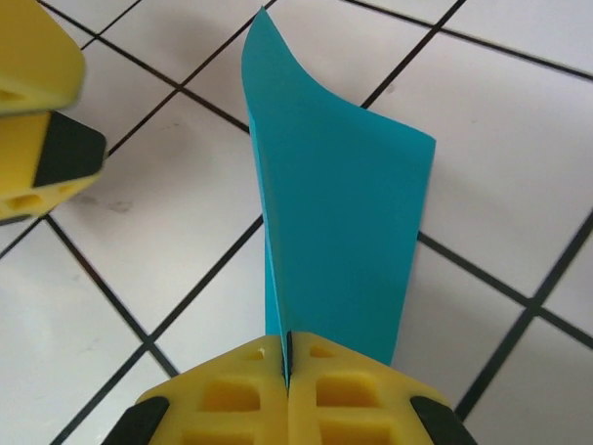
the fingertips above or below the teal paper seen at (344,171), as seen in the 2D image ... below
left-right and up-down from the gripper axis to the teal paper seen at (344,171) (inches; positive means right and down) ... (1.0, -0.6)
